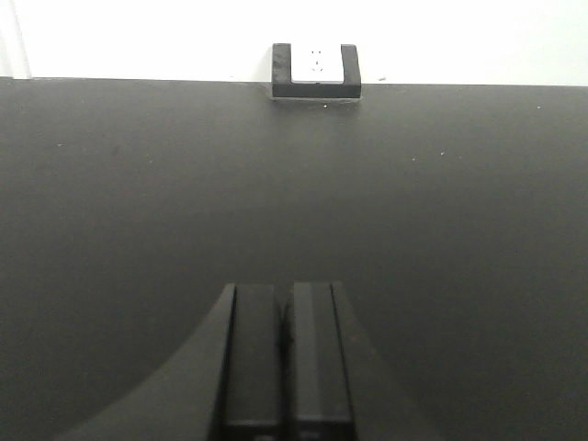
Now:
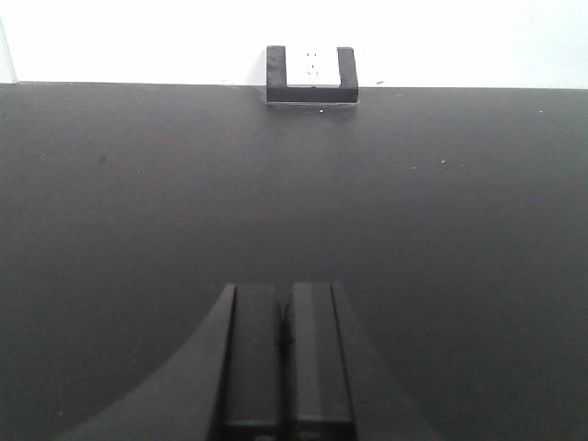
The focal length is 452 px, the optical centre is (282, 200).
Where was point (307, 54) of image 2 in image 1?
[312, 52]
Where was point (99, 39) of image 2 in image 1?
[111, 36]
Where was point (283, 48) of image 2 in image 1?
[288, 45]
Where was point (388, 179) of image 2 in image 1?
[389, 169]
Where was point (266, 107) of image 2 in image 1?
[272, 103]
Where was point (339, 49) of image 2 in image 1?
[343, 46]
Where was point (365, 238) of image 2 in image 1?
[367, 223]
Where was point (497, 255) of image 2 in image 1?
[492, 239]
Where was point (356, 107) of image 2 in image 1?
[359, 103]
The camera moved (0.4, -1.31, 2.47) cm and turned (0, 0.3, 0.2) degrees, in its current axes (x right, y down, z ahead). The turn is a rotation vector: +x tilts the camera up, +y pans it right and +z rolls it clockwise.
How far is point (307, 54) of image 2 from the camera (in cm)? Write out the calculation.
Match in image 1: (312, 52)
Lens distortion: small
With the camera's turn undone = (312, 52) rotated by (0, -0.3, -0.2) degrees = (309, 52)
Shift in x = 309 − 307 = 2 px, too small to triangulate
Depth ≈ 74.3 cm
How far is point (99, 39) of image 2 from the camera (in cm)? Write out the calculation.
Match in image 1: (111, 36)
Lens distortion: small
With the camera's turn undone = (111, 36) rotated by (0, -0.3, -0.2) degrees = (108, 36)
Shift in x = 108 − 99 = 9 px, too small to triangulate
Depth ≈ 74.0 cm
